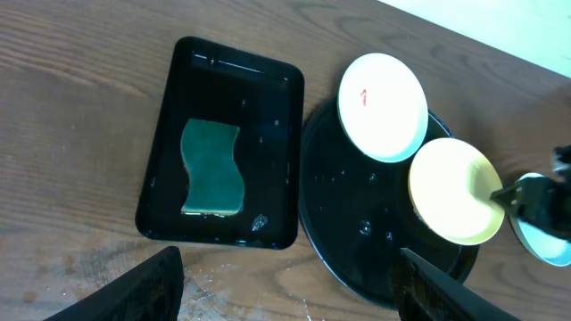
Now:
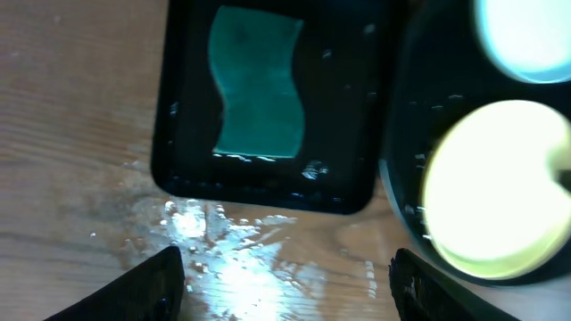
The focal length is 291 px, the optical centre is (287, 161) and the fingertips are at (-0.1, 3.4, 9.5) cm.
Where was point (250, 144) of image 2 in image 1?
[208, 203]
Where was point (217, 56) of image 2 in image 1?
[185, 147]
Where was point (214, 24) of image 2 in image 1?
[185, 129]
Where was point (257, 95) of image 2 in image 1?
[212, 171]
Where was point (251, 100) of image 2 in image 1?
[208, 174]
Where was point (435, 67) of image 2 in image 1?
[327, 154]
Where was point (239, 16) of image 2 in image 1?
[201, 124]
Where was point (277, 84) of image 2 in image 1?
[225, 164]
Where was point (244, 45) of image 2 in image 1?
[204, 141]
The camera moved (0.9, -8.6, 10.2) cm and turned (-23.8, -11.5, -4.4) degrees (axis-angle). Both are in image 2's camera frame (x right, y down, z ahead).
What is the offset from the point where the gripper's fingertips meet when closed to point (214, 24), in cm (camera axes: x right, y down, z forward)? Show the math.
Match in image 1: (185, 129)
Lens distortion: small
Corrected for the turn = (185, 129) rotated by (23.8, 11.5, 4.4) degrees = (246, -9)
Shift in y = -9 - 24 = -33 px
Pixels from centre = -9 - 161 = -170 px
Depth = (focal length * move down - pixels from centre * move ahead) / shift = (291 * (-8.6) - (-170) * 10.2) / (-33) = (-2502.6 - (-1734)) / (-33) = -768.6 / (-33) = 23.3 cm
Right of the camera = (x - centre x) * depth / focal length = (214 - 287) * 23.3 / 291 = -5.8 cm
Down from the camera = (y - centre y) * depth / focal length = (24 - 161) * 23.3 / 291 = -11.0 cm
Offset = (right, down, depth) - fingertips = (-5.8, -11.0, 23.3) - (-0.1, 3.4, 9.5) = (-5.7, -14.4, 13.8) cm
Would closing now pinch that exact spot? no
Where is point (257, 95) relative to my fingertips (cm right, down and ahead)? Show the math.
Match in image 1: (212, 171)
Lens distortion: small
Corrected for the turn = (212, 171) rotated by (23.8, 11.5, 4.4) degrees = (274, 42)
Shift in y = 42 - 95 = -53 px
Pixels from centre = 42 - 161 = -119 px
Depth = (focal length * move down - pixels from centre * move ahead) / shift = (291 * (-8.6) - (-119) * 10.2) / (-53) = (-2502.6 - (-1213.8)) / (-53) = -1288.8 / (-53) = 24.3 cm
Right of the camera = (x - centre x) * depth / focal length = (257 - 287) * 24.3 / 291 = -2.5 cm
Down from the camera = (y - centre y) * depth / focal length = (95 - 161) * 24.3 / 291 = -5.5 cm
Offset = (right, down, depth) - fingertips = (-2.5, -5.5, 24.3) - (-0.1, 3.4, 9.5) = (-2.4, -8.9, 14.8) cm
Would closing now pinch that exact spot? no
